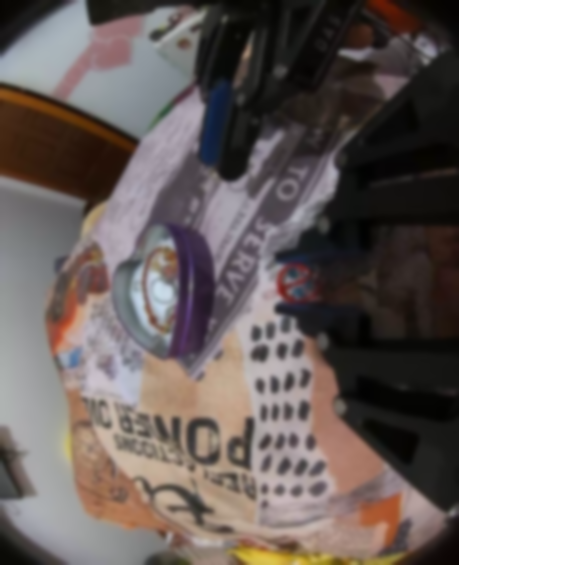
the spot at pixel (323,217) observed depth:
77 mm
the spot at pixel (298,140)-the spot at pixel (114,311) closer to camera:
the spot at pixel (298,140)
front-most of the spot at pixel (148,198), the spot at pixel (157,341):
the spot at pixel (157,341)
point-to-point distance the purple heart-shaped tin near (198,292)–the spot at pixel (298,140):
127 mm
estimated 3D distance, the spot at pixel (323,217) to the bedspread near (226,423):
145 mm
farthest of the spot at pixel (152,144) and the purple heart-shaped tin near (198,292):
the spot at pixel (152,144)
